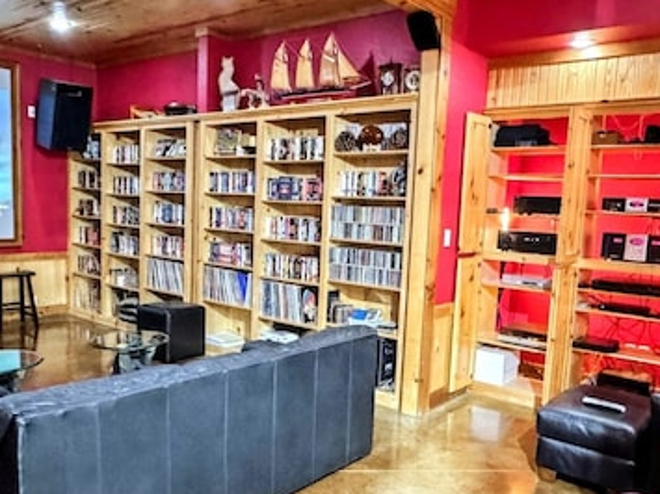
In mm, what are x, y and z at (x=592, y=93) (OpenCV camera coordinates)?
(1774, -1035, 4345)

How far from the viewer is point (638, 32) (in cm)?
391

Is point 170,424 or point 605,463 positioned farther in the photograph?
point 605,463

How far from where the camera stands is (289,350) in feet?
9.65

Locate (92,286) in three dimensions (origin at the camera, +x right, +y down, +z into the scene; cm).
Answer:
(-279, 47, 711)

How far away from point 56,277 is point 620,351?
19.4 feet

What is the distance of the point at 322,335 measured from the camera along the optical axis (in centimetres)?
325

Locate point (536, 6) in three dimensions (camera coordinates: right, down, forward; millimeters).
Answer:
(1298, -1516, 4058)

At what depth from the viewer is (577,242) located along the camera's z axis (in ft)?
14.7

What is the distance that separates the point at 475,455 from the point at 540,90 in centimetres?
260

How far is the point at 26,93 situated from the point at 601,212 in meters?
5.91

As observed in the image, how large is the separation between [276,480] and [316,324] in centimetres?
203

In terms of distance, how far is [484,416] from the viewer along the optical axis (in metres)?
4.34

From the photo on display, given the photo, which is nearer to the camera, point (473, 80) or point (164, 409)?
point (164, 409)

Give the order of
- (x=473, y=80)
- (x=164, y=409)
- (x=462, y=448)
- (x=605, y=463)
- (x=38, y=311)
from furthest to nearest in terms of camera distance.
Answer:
(x=38, y=311)
(x=473, y=80)
(x=462, y=448)
(x=605, y=463)
(x=164, y=409)

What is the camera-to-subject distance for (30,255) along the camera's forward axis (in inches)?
270

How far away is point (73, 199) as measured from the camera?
7.21 meters

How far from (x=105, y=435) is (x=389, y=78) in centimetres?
325

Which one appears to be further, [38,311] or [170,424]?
[38,311]

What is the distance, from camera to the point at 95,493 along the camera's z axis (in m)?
2.11

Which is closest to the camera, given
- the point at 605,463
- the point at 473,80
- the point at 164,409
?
the point at 164,409

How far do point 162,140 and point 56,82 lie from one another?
150cm

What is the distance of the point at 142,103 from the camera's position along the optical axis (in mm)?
6804
